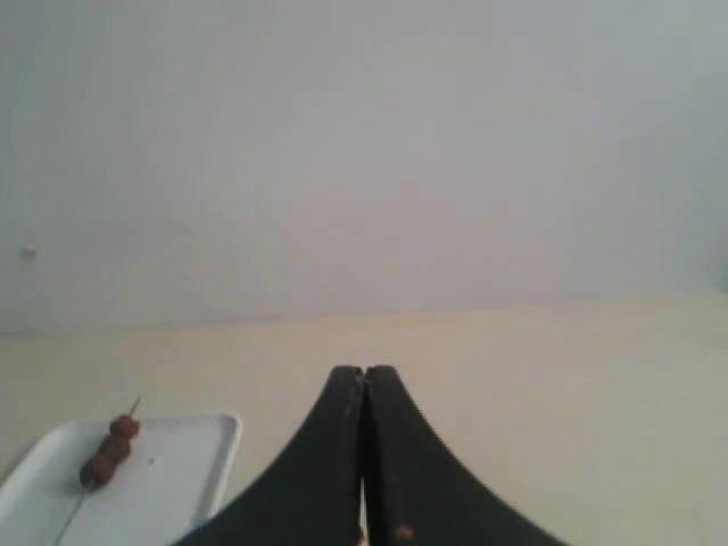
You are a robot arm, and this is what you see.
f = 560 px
The surface at (582, 199) sits deeper in the scene than the surface at (120, 498), by 20.1 cm.
The estimated depth of the surface at (77, 264) from the camera is 73.9 cm.
Seen from the camera, the surface at (399, 115) lies at a depth of 64.8 cm.
